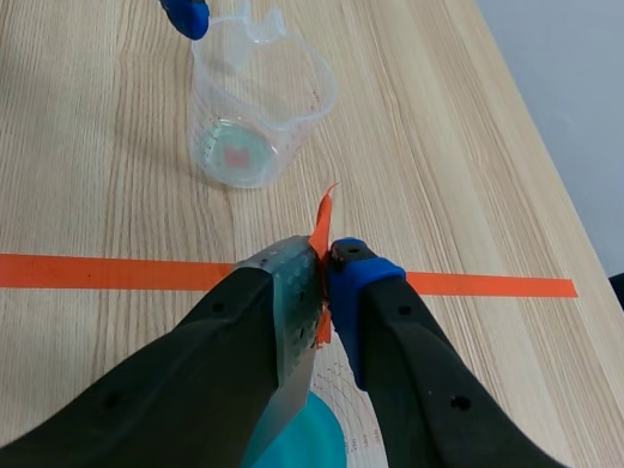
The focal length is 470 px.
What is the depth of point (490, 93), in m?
0.590
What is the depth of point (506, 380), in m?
0.369
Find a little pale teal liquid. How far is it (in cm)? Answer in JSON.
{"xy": [238, 156], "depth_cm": 30.3}
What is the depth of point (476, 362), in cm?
36.4
